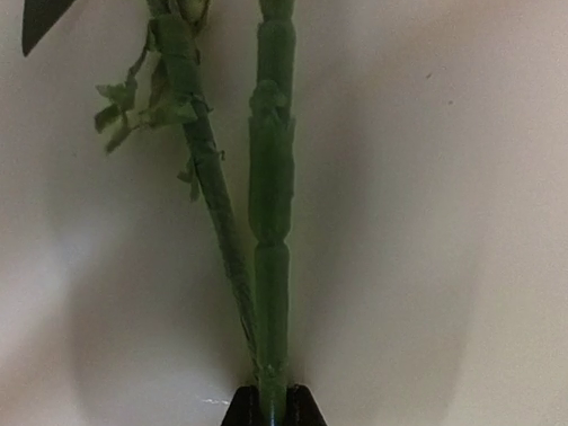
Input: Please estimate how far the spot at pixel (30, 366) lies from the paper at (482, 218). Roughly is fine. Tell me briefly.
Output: They're about 133 millimeters apart.
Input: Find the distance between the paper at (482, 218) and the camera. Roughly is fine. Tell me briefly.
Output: Its depth is about 89 millimeters.
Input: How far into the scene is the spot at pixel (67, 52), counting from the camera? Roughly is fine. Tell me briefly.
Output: That's 79 millimeters.
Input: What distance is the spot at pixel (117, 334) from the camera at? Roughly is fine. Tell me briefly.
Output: The depth is 91 millimeters.
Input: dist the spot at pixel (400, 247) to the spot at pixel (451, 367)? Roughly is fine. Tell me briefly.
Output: My estimate is 40 millimeters.
